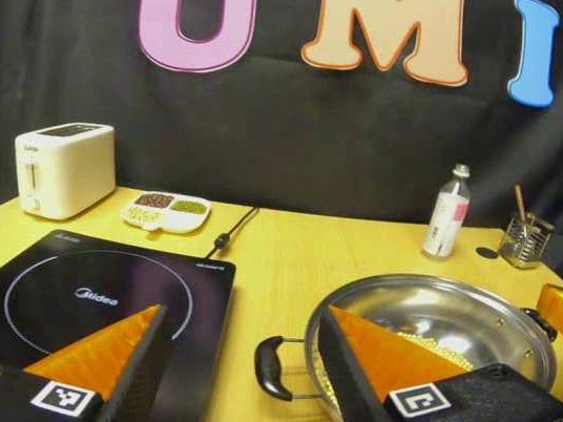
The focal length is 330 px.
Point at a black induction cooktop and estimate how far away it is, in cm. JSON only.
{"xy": [78, 301], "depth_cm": 27.8}
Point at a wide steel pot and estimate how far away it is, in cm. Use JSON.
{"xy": [466, 312], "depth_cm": 27.7}
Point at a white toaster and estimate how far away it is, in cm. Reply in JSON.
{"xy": [64, 168], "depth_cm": 50.3}
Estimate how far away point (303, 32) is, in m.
0.570
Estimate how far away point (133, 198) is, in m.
0.670
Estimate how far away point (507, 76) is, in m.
0.503
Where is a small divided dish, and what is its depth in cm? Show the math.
Location: (165, 211)
Edge pixels: (124, 209), (208, 216)
Span in pixels = √((208 − 124)² + (216 − 209)²) = 84 px
True span ≈ 15.6 cm
Distance = focal length × true span ÷ span in pixels = 330 × 15.6 ÷ 84 = 61.3 cm
